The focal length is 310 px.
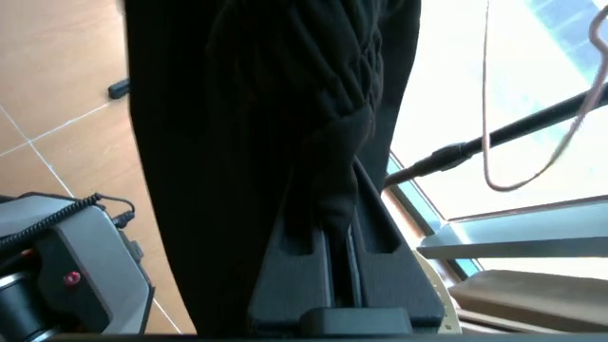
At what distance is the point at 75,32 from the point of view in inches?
41.19

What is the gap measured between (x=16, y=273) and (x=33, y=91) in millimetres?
601

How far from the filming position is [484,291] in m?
1.05

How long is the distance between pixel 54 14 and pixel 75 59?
6.99 inches

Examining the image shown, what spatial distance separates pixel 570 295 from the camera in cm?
81.8

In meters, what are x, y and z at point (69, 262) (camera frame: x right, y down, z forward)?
(-0.546, 0.210, 0.710)

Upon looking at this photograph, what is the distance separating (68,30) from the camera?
1040mm

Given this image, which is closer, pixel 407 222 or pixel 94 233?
pixel 94 233

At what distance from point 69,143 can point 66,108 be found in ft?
0.40

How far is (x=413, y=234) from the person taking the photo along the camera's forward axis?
1317mm

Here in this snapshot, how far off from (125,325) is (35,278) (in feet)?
0.74

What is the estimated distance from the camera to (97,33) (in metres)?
1.07

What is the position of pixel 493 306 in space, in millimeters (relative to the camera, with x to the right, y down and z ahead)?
(625, 436, 989)

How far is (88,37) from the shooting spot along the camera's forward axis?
3.475 feet

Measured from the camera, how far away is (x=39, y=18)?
3.335 ft

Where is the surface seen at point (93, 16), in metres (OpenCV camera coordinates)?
(-0.749, -0.562, 1.082)

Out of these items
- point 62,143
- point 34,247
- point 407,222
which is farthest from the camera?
point 407,222

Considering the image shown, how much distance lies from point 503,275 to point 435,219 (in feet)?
1.13

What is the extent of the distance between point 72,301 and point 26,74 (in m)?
0.76

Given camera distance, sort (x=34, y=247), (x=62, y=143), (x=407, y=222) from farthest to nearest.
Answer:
(x=407, y=222), (x=62, y=143), (x=34, y=247)

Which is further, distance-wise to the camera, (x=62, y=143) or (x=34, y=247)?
(x=62, y=143)

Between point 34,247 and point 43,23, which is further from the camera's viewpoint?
point 43,23

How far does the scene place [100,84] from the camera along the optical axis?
103.8 centimetres
